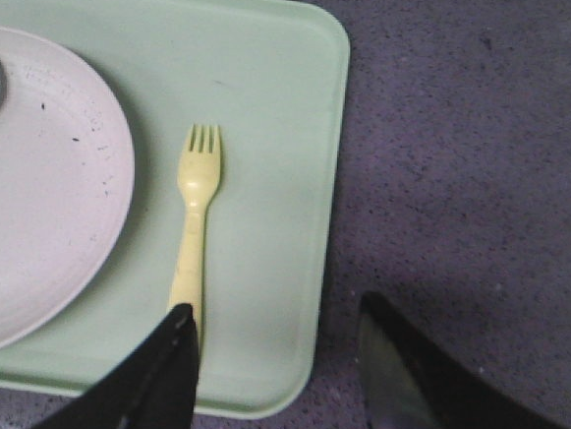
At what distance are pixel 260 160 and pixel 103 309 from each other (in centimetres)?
12.7

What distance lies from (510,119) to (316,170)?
0.449ft

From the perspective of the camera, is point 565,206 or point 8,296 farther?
point 565,206

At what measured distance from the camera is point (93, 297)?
0.274 meters

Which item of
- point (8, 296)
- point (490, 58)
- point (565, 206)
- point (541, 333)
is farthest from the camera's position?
point (490, 58)

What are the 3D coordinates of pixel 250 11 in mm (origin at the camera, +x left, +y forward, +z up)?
(24, 328, 138)

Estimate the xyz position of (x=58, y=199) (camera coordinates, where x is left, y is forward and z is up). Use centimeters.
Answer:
(13.5, 28.6, 0.9)

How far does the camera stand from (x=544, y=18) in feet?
1.151

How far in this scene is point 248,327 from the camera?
0.276 metres

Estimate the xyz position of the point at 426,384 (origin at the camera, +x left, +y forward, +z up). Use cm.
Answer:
(-2.2, 7.7, -2.6)

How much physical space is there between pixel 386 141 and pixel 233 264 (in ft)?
0.417

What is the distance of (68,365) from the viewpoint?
26.2 centimetres

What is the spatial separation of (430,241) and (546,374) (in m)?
0.097

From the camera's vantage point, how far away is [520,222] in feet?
1.013

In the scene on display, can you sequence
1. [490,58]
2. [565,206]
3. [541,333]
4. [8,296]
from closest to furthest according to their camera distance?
[8,296] → [541,333] → [565,206] → [490,58]

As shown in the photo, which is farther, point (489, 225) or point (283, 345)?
point (489, 225)

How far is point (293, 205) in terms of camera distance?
0.976 feet

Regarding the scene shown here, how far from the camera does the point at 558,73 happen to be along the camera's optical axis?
13.38 inches

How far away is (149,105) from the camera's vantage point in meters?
0.307

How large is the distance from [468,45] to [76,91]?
264mm

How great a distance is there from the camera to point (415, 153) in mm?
315

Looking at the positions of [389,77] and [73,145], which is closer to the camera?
[73,145]

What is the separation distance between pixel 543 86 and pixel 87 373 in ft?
1.115
